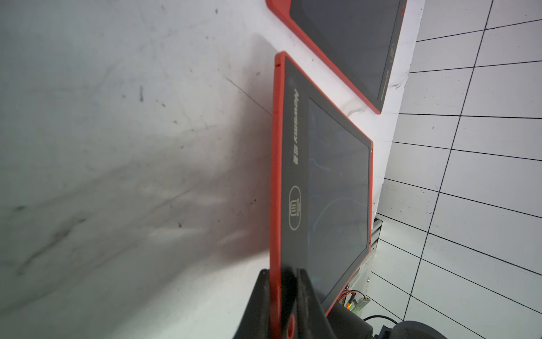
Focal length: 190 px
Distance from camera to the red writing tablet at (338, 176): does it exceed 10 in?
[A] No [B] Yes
[A]
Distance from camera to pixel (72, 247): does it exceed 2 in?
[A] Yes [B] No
[A]
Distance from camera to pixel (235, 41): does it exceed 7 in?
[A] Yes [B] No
[B]
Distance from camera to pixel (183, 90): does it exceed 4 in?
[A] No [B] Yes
[A]
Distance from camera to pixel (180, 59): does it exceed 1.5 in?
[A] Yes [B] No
[A]
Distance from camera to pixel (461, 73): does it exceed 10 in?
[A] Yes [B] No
[A]
